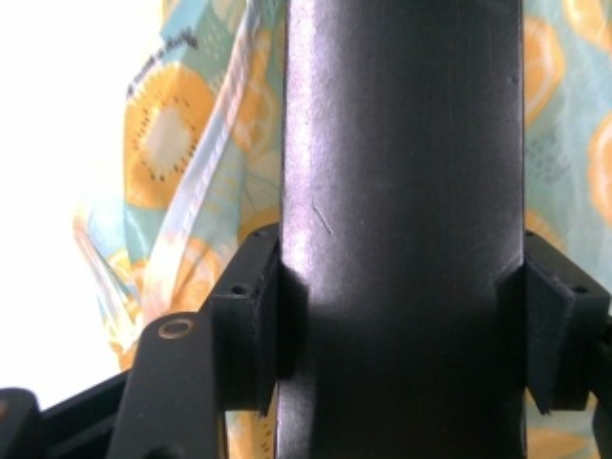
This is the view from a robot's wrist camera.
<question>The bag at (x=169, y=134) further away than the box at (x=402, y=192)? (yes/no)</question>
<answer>yes</answer>
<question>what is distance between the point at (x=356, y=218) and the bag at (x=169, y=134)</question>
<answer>7.8 cm</answer>
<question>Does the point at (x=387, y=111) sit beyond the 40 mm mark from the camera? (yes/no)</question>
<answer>yes</answer>
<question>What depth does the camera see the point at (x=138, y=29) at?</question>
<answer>20.3 cm</answer>
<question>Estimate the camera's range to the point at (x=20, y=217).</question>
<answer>24.4 cm</answer>
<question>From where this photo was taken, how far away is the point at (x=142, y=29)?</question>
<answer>20.1 cm</answer>
